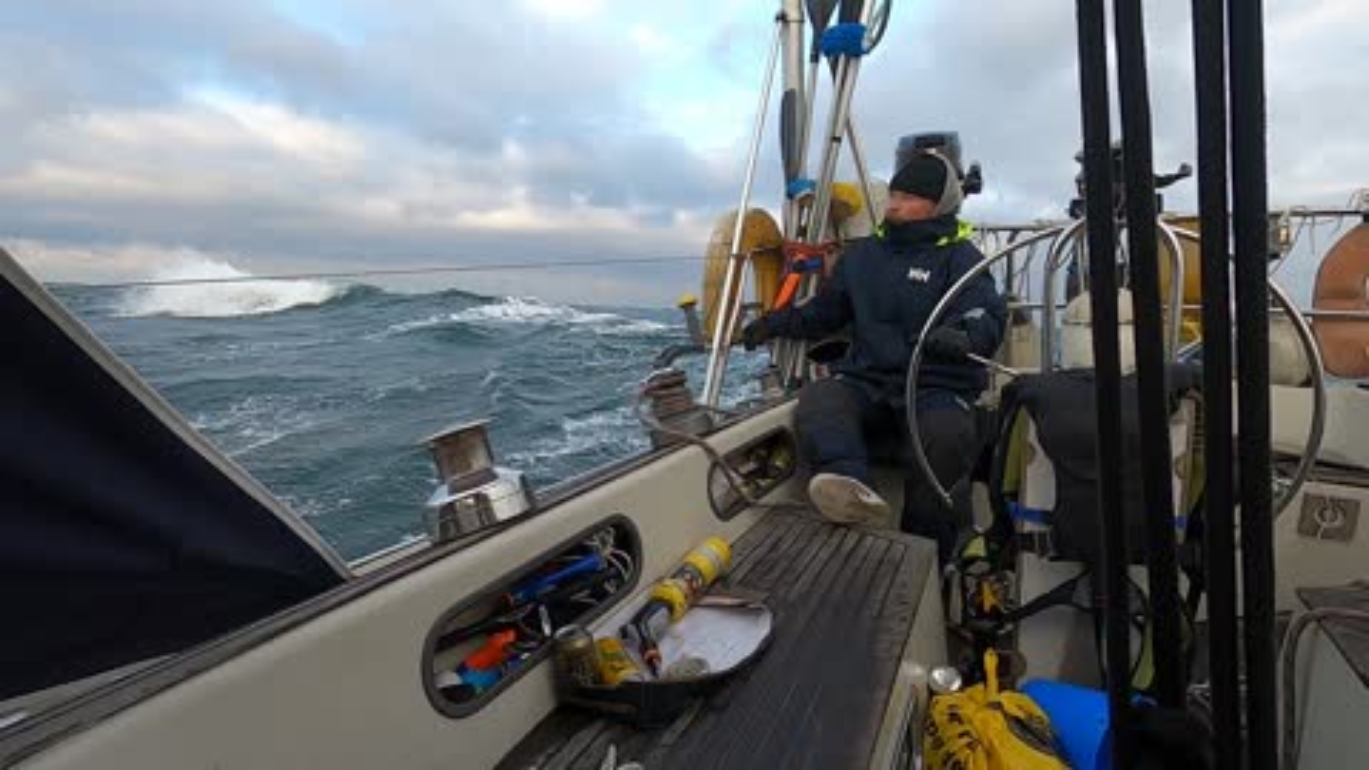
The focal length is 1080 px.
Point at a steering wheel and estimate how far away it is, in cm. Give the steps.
Position in the image: (1185, 235)
Endpoints: (914, 352), (1324, 394)
Span in the image = sqrt((1324 - 914)**2 + (394 - 352)**2) = 412 px
Physical span ~ 93.5 cm
Depth = focal length * physical span / span in the image = 1080 * 93.5 / 412 = 245.1 cm
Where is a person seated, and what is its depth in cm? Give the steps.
Position in the image: (885, 349)
Endpoints: (877, 514), (922, 152)
Span in the image = sqrt((922 - 877)**2 + (514 - 152)**2) = 365 px
Physical span ~ 125.5 cm
Depth = focal length * physical span / span in the image = 1080 * 125.5 / 365 = 371.3 cm
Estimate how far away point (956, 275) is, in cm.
371.4
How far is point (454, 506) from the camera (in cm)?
206.6
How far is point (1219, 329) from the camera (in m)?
1.362
